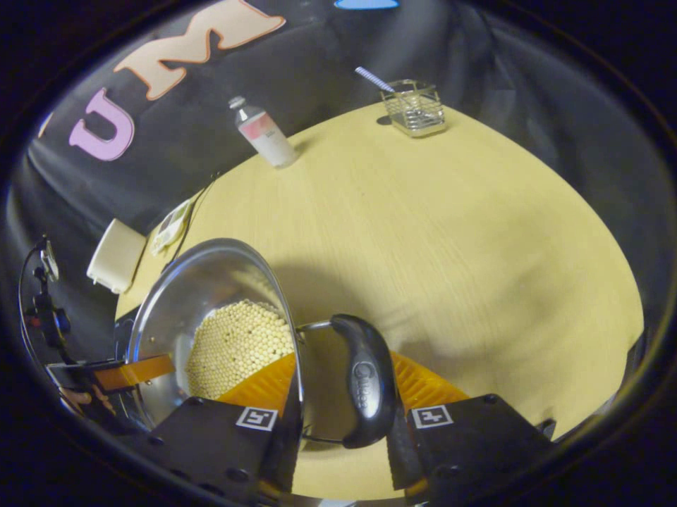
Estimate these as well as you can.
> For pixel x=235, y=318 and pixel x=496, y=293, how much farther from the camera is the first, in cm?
5.4 cm
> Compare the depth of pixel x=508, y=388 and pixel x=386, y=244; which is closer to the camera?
pixel x=508, y=388
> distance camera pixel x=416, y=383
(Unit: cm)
9.1 cm
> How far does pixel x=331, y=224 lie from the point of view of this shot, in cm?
27.5 cm
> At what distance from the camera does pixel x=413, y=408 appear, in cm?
7.0 cm
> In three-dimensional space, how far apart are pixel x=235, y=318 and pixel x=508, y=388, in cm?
27.3 cm
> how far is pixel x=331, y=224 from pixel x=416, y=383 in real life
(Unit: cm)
22.1 cm
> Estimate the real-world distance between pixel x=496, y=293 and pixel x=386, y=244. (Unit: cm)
12.4 cm
